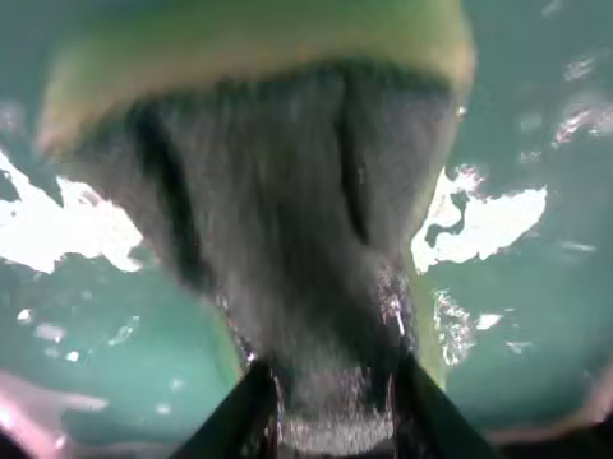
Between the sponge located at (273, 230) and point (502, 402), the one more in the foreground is the sponge located at (273, 230).
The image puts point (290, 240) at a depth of 7.5 centimeters.
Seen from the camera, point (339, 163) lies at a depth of 6.9 centimeters.
